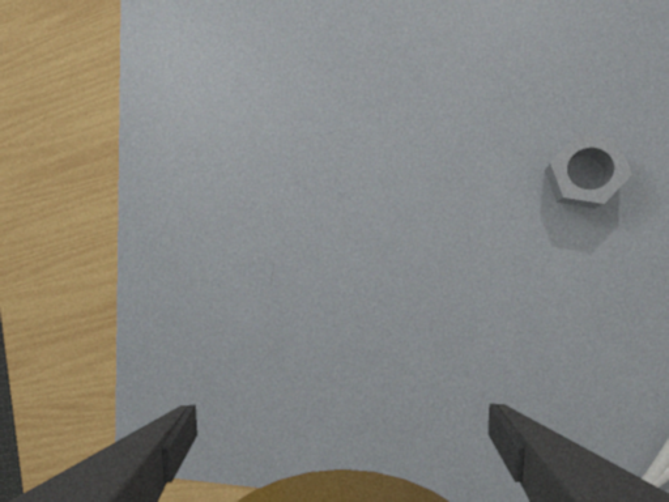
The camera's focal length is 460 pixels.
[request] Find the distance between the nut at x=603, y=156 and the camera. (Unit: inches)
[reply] 7.3 in
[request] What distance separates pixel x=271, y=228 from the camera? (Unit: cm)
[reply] 23.0 cm
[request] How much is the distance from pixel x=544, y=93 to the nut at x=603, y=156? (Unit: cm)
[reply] 3.8 cm
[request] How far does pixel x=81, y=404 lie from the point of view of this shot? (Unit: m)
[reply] 0.255 m
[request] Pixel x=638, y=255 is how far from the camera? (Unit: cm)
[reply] 18.9 cm
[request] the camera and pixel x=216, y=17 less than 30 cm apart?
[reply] yes
